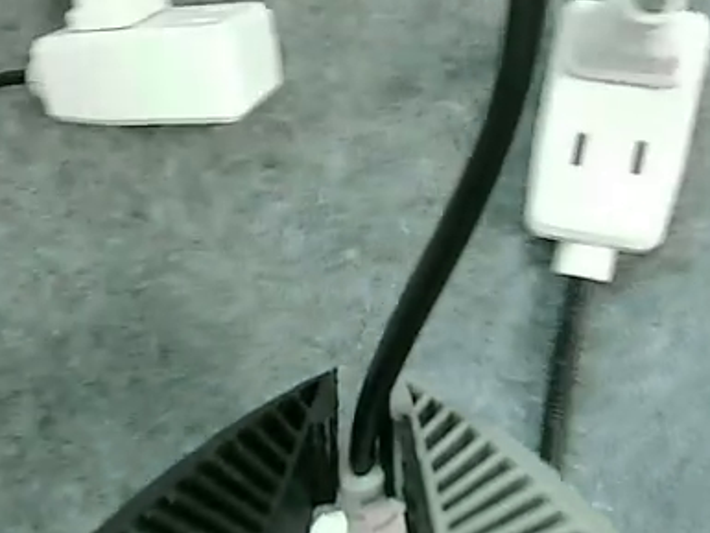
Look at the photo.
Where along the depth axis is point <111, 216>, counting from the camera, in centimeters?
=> 19.8 cm
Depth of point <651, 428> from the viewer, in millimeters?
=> 173 mm
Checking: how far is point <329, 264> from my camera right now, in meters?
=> 0.186 m
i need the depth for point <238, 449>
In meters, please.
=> 0.109 m
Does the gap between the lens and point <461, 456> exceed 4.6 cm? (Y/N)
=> Y
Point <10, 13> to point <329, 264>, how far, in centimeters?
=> 9.6 cm
